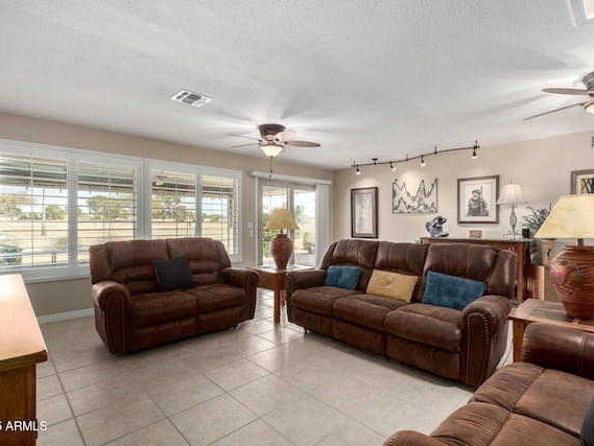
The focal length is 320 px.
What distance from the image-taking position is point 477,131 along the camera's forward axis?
4338 millimetres

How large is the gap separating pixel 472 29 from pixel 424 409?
2538 millimetres

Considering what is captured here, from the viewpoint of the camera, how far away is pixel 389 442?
39.8 inches

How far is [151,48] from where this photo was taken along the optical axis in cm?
236

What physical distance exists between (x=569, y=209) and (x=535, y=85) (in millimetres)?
1444

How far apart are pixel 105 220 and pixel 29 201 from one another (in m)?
0.82

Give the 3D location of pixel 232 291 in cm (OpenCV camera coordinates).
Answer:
(-74, 79, 375)

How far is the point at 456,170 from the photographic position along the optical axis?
18.3ft

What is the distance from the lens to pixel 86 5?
1.91m

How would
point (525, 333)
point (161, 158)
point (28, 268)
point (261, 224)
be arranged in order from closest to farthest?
1. point (525, 333)
2. point (28, 268)
3. point (161, 158)
4. point (261, 224)

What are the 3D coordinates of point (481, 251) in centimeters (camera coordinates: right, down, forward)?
(174, 27, 299)

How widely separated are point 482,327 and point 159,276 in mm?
3229

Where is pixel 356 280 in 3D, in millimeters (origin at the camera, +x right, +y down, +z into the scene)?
(700, 672, 3761)

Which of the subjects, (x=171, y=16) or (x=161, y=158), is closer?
(x=171, y=16)

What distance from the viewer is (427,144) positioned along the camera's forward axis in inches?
204

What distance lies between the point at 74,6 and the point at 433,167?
18.0 ft

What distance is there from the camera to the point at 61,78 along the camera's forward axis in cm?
289

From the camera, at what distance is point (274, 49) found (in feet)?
7.67

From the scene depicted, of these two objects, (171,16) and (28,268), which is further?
(28,268)

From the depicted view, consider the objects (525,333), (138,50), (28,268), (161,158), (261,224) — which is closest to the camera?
(525,333)

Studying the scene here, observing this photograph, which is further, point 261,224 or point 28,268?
point 261,224

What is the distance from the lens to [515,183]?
493cm

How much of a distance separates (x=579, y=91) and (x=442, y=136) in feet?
7.19
